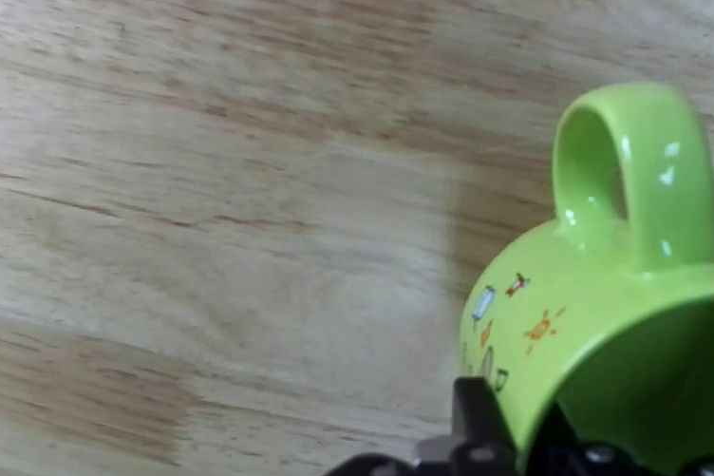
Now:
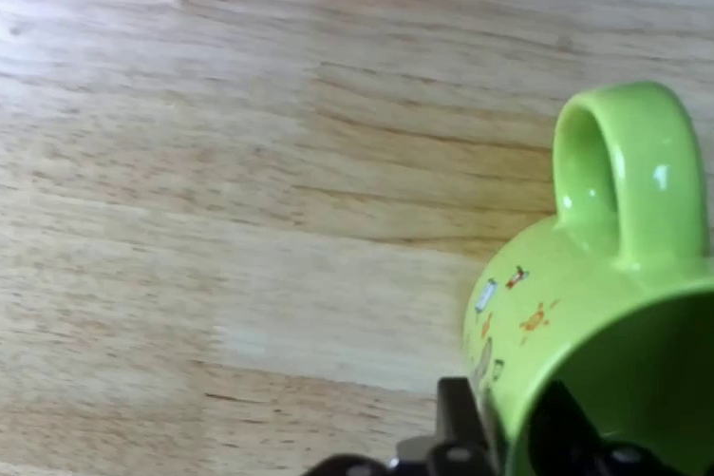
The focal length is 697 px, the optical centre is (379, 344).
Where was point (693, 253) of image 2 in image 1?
moved
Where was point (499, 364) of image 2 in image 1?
moved
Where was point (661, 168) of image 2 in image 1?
moved
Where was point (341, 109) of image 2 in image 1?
out of view
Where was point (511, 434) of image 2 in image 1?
moved
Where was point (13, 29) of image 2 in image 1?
out of view
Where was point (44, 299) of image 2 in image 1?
out of view
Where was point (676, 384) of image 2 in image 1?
moved
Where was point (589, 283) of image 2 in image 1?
moved
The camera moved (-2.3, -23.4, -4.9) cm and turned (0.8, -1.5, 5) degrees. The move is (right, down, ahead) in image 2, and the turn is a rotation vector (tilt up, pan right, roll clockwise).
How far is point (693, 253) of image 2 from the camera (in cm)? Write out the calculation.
Match in image 1: it moved, so can't triangulate
Depth by eye: about 14.5 cm
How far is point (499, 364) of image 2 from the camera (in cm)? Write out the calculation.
Match in image 1: it moved, so can't triangulate
Depth by eye: about 16.2 cm
